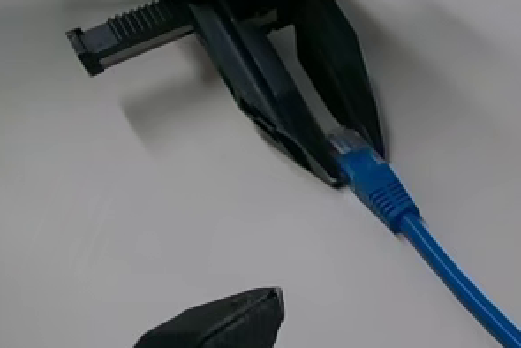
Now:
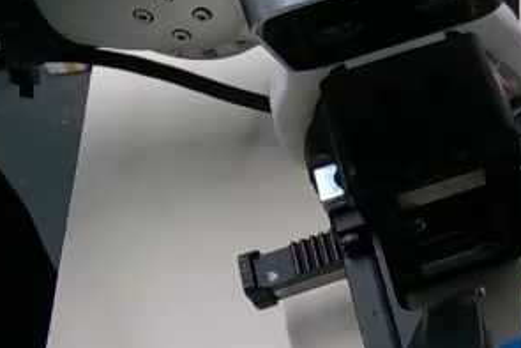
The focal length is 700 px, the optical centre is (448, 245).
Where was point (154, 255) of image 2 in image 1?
[55, 153]
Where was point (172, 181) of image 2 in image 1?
[57, 92]
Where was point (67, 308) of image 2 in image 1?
out of view
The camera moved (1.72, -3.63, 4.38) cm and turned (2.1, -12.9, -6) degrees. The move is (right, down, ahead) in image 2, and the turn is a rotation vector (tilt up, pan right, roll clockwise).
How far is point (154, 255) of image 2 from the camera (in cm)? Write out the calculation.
Same point in image 1: (55, 153)
Lens distortion: small
With the camera's turn undone = (55, 153) rotated by (-2.1, 12.9, 6) degrees = (252, 157)
Parallax in x = 252 − 154 = 98 px
Pixels from centre = 252 − 448 = -196 px
Depth = (focal length × move right − pixels from centre × move ahead) ÷ parallax = (700 × 1.72 − (-196) × 4.38) ÷ 98 = (1204 − (-858.48)) ÷ 98 = 2062.48 ÷ 98 = 21.0 cm
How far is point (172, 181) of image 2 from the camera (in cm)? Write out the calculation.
Same point in image 1: (57, 92)
Lens distortion: too large to triangulate
Depth ≈ 23.8 cm
